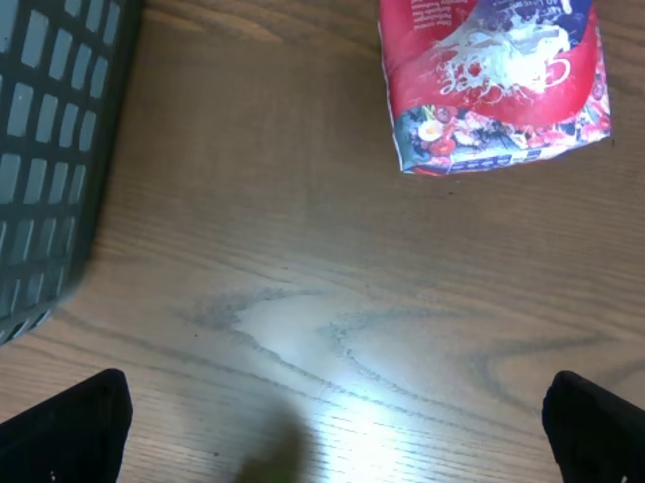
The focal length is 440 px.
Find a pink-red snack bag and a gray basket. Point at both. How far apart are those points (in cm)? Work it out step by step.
Pink-red snack bag: at (496, 66), depth ≈ 26.2 cm
Gray basket: at (15, 62), depth ≈ 21.0 cm
Difference across the image ≈ 25.4 cm
Depth difference = 26.2 - 21.0 = 5.2 cm
Straight-line distance = √(difference across the image² + depth difference²) = √(25.4² + 5.2²) = 25.9 cm
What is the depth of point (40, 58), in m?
0.23
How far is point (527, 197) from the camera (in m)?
0.33
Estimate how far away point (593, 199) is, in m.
0.32
